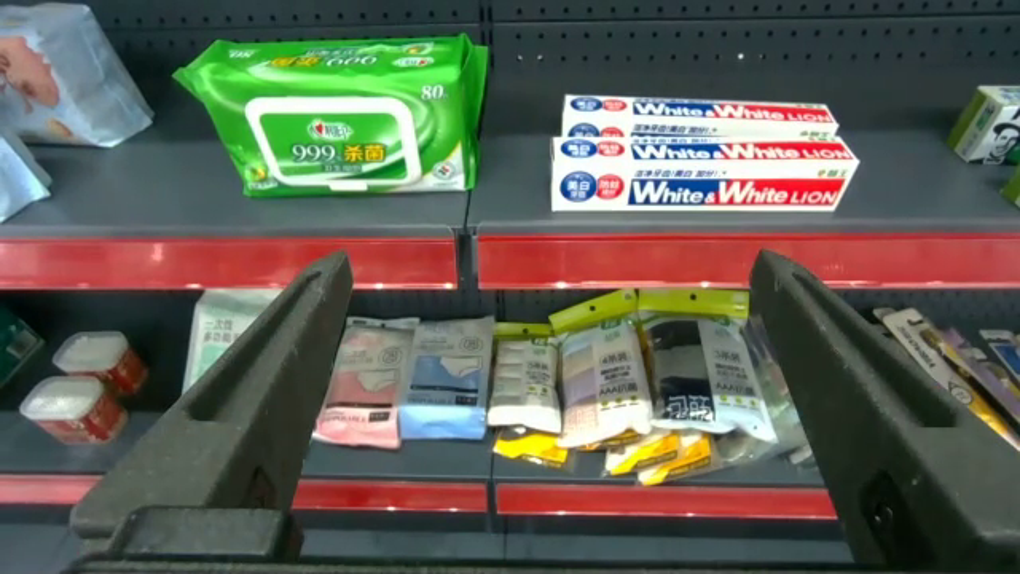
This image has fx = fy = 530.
(1) Can you estimate how wide the white pack at 526,401 actually is?
Solution: 88 mm
(2) please estimate depth for the white pack at 526,401
Solution: 717 mm
(3) Estimate depth: the green wipes pack at 345,117.
Solution: 356 mm
